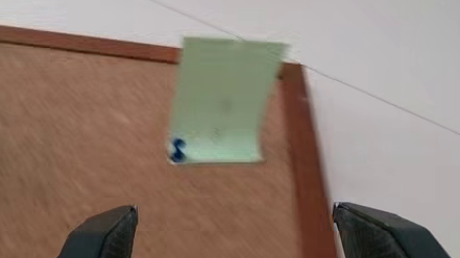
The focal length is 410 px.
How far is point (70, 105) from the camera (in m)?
0.235
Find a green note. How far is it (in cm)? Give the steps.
Pixel: (226, 76)
Edge pixels: (216, 162), (234, 40)
Size in the image = √((234 - 216)² + (162 - 40)²) = 123 px
Actual size ≈ 6.5 cm
Distance from the camera = focal length · actual size / size in the image = 410 · 6.5 / 123 = 21.7 cm
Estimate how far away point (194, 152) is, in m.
0.223
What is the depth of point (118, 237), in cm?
8.0
